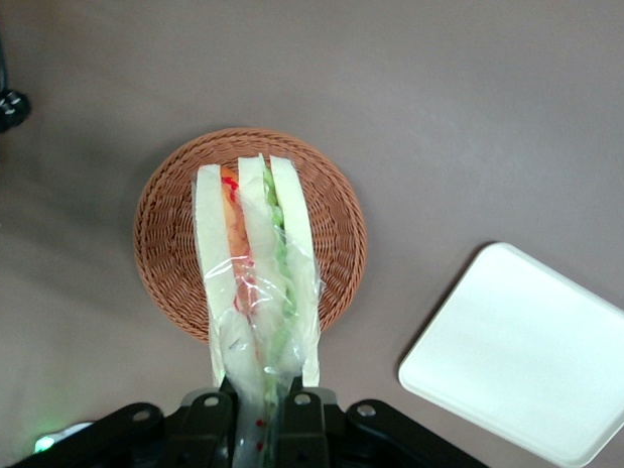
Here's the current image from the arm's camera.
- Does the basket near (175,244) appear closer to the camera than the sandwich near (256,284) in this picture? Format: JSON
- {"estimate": false}
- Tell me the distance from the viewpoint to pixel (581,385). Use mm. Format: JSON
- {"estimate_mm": 611}
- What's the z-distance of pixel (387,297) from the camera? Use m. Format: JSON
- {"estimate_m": 0.57}
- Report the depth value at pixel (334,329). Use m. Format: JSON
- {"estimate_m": 0.58}
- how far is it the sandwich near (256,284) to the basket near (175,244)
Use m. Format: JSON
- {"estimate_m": 0.44}
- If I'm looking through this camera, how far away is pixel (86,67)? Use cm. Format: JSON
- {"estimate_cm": 49}
